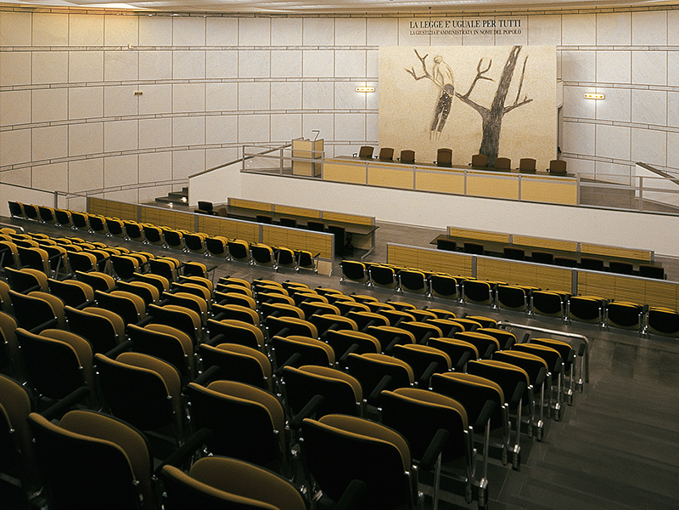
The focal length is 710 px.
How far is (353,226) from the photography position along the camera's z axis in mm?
15239

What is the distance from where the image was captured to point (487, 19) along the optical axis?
20.2m

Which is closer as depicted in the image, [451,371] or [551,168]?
[451,371]

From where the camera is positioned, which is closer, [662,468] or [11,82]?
[662,468]

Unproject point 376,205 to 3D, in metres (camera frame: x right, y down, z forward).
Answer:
(0.91, -1.23, 17.39)

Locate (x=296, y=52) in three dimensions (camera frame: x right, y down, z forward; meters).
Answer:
(-1.30, -6.14, 21.40)

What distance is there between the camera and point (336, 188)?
1783cm

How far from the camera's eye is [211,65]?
2076cm

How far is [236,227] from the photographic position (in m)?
13.4

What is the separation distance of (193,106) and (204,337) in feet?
52.3

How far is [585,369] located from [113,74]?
1588 cm

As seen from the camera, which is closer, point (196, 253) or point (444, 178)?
point (196, 253)

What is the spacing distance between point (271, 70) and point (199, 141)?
10.0 ft

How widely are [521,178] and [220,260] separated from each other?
7183mm

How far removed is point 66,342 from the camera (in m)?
4.22

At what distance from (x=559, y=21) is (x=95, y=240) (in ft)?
45.4

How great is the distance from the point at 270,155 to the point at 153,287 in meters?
12.9

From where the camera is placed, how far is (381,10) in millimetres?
20749

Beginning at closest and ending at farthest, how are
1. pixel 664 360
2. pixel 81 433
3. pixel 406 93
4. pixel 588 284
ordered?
pixel 81 433 → pixel 664 360 → pixel 588 284 → pixel 406 93

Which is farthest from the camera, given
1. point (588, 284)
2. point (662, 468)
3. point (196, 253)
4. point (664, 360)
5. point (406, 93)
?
point (406, 93)

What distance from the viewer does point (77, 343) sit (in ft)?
14.3

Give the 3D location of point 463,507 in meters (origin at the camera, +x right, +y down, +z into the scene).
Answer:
(0.66, 1.34, 3.74)

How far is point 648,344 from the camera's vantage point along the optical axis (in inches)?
348
